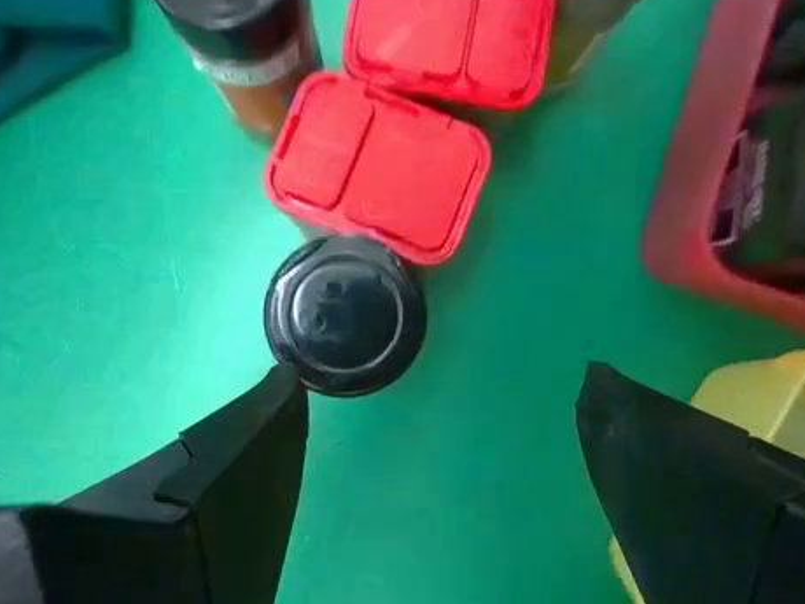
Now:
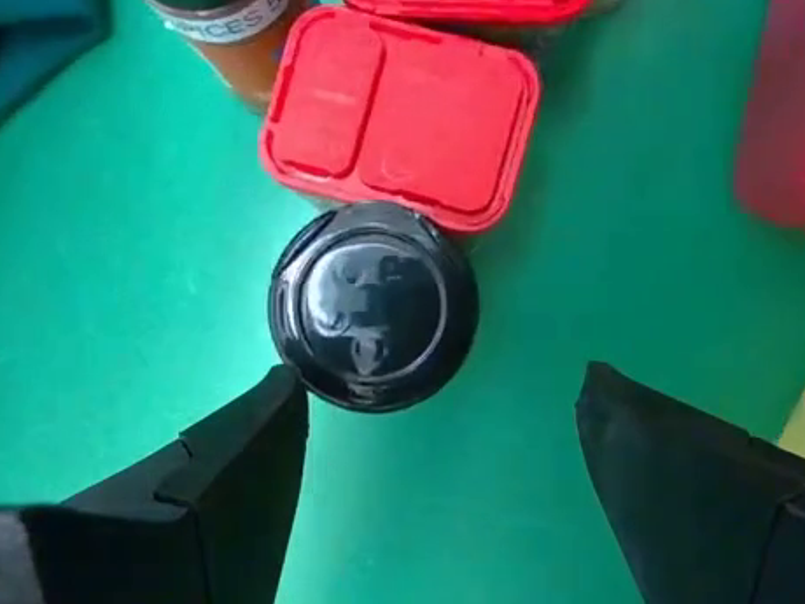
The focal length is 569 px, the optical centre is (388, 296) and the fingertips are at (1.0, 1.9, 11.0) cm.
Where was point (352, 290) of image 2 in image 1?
[331, 303]
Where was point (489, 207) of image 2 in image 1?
[442, 247]
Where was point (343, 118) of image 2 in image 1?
[335, 163]
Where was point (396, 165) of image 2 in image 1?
[373, 205]
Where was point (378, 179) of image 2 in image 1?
[358, 214]
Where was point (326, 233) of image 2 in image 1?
[315, 255]
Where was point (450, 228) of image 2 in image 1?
[410, 260]
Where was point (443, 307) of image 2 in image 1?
[400, 321]
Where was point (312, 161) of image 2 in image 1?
[306, 194]
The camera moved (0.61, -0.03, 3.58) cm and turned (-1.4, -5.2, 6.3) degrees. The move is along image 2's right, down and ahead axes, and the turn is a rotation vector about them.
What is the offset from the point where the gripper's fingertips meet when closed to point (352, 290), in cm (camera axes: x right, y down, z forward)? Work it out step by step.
Match in image 1: (331, 303)
Lens distortion: small
Without the rotation = (331, 303) rotated by (1.4, 5.2, -6.3) degrees = (383, 292)
Shift in x = 383 - 352 = 31 px
Pixels from centre = 383 - 388 = -5 px
Depth = (focal length · move right - pixels from centre · move ahead) / shift = (569 · 0.61 - (-5) · 3.58) / 31 = (347.09 - (-17.9)) / 31 = 364.99 / 31 = 11.8 cm
Right of the camera = (x - centre x) · depth / focal length = (352 - 388) · 11.8 / 569 = -0.7 cm
Down from the camera = (y - centre y) · depth / focal length = (290 - 296) · 11.8 / 569 = -0.1 cm
From the fingertips = (right, down, depth) - fingertips = (-0.7, -0.1, 11.8) - (1.0, 1.9, 11.0) = (-1.7, -2.0, 0.8) cm
Is that point where the fingertips would close? maybe
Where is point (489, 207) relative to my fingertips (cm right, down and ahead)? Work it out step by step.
Match in image 1: (442, 247)
Lens distortion: small
Without the rotation = (442, 247) rotated by (1.4, 5.2, -6.3) degrees = (488, 224)
Shift in y = 224 - 207 = 17 px
Pixels from centre = 224 - 296 = -72 px
Depth = (focal length · move down - pixels from centre · move ahead) / shift = (569 · (-0.03) - (-72) · 3.58) / 17 = (-17.07 - (-257.76)) / 17 = 240.69 / 17 = 14.2 cm
Right of the camera = (x - centre x) · depth / focal length = (489 - 388) · 14.2 / 569 = 2.5 cm
Down from the camera = (y - centre y) · depth / focal length = (207 - 296) · 14.2 / 569 = -2.2 cm
From the fingertips = (right, down, depth) - fingertips = (2.5, -2.2, 14.2) - (1.0, 1.9, 11.0) = (1.5, -4.1, 3.2) cm
Is that point where the fingertips would close? no
